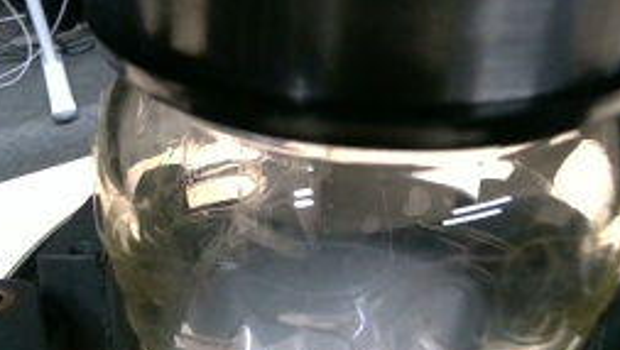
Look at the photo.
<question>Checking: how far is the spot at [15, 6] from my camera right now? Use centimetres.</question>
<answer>179.0</answer>
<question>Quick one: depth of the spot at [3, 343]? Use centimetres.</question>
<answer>6.1</answer>
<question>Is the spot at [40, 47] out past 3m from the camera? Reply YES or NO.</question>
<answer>NO</answer>
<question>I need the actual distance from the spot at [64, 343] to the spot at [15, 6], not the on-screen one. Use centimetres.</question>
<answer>207.2</answer>
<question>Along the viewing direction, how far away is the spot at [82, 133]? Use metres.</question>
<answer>1.507</answer>
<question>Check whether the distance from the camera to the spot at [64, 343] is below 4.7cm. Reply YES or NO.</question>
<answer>NO</answer>
